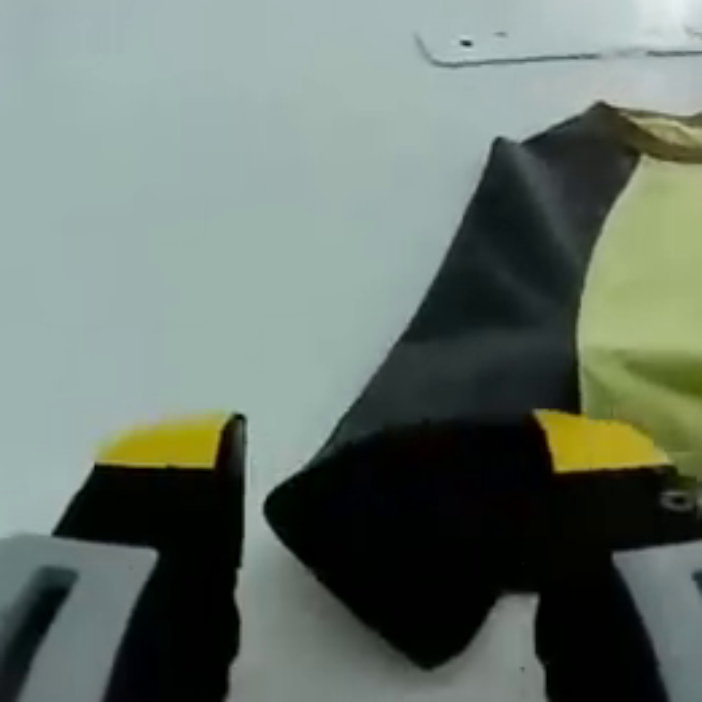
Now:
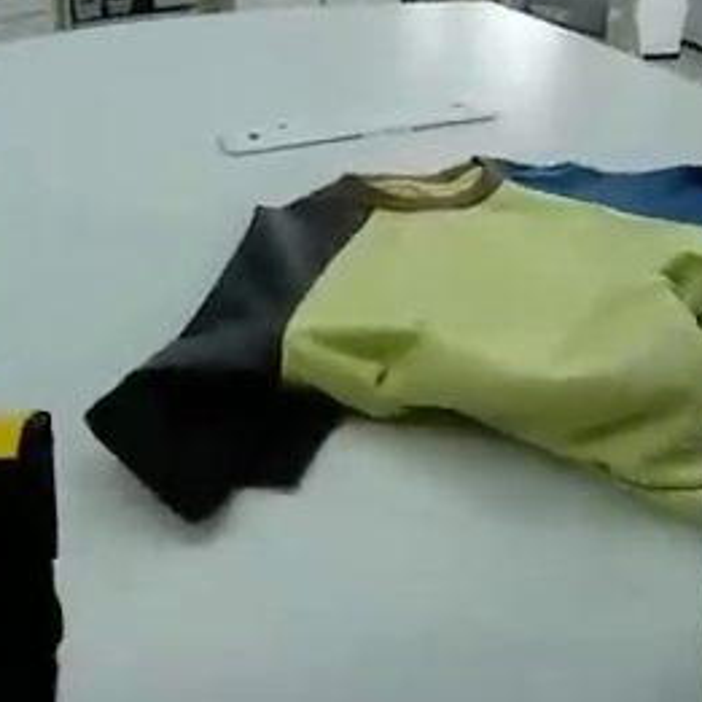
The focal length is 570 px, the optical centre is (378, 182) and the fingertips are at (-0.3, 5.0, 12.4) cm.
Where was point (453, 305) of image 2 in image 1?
out of view
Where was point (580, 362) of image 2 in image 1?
out of view
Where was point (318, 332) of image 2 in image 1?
[626, 355]
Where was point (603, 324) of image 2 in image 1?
out of view
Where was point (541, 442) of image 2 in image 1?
out of view
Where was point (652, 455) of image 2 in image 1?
out of view
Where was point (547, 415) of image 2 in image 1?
out of view
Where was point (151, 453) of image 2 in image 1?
[377, 570]
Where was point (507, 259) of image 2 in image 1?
out of view
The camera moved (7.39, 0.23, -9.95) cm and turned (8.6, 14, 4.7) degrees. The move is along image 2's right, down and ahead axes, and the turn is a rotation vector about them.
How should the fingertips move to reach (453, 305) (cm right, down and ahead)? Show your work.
Match in image 1: out of view, so can't triangulate
Depth ≈ 32.8 cm
Right of the camera = (x - centre x) × depth / focal length = (453 - 378) × 32.8 / 570 = 4.3 cm
Down from the camera = (y - centre y) × depth / focal length = (305 - 182) × 32.8 / 570 = 7.1 cm
Offset = (right, down, depth) - fingertips = (4.3, 7.1, 32.8) - (-0.3, 5.0, 12.4) = (4.6, 2.1, 20.4) cm
Would closing now pinch that exact spot? no
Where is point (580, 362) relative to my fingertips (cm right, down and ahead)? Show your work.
Match in image 1: out of view, so can't triangulate
Depth ≈ 23.2 cm
Right of the camera ≈ 8.9 cm
Down from the camera ≈ 7.9 cm
Offset = (right, down, depth) - fingertips = (8.9, 7.9, 23.2) - (-0.3, 5.0, 12.4) = (9.2, 2.9, 10.8) cm
Would closing now pinch that exact spot? no
